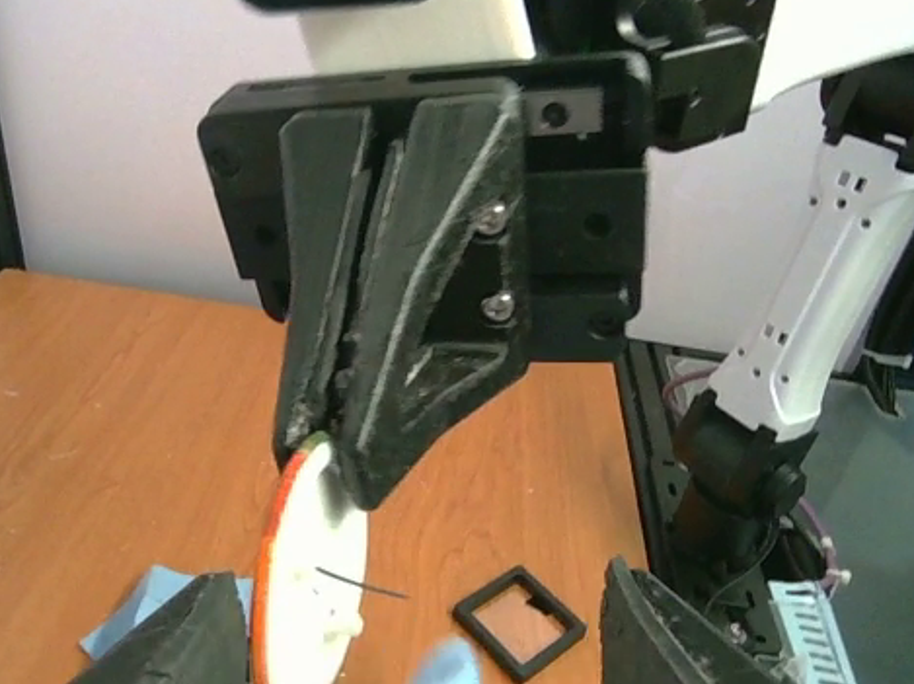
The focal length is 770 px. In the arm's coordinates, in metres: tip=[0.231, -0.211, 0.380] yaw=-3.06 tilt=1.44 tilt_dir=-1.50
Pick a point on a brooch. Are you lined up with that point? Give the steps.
Brooch: at (304, 585)
Where the gripper would land if it went straight down: below the image
Offset right in the image ≈ -0.016 m
Offset up in the image ≈ 0.010 m
Image right, in the arm's axes = (cos(yaw), sin(yaw)) = (cos(-3.06), sin(-3.06)) = (-0.997, -0.082)
Image up, in the arm's axes = (-sin(yaw), cos(yaw)) = (0.082, -0.997)
Move = offset right × image right + offset up × image up = -0.016 × (-0.997, -0.082) + 0.010 × (0.082, -0.997) = (0.017, -0.009) m
New position = tip + move = (0.231, -0.211) + (0.017, -0.009) = (0.248, -0.220) m
Length of the move = √(0.017² + (-0.009)²) = 0.019 m
Lined up (within 0.02 m)? 0.019 < 0.02, so yes
